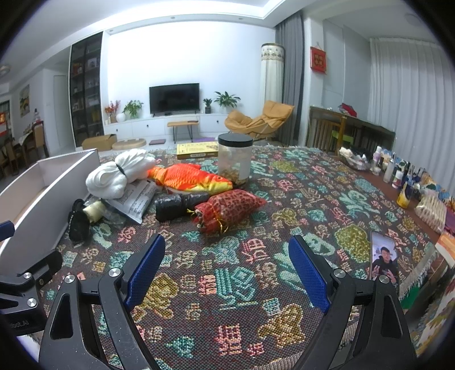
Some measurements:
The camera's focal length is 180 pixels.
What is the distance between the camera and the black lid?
38.9 cm

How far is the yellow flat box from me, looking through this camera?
61.9 cm

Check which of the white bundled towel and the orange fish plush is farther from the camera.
The orange fish plush

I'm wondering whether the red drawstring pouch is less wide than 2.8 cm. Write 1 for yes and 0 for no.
0

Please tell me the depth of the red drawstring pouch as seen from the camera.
28.7 cm

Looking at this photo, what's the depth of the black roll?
30.8 cm

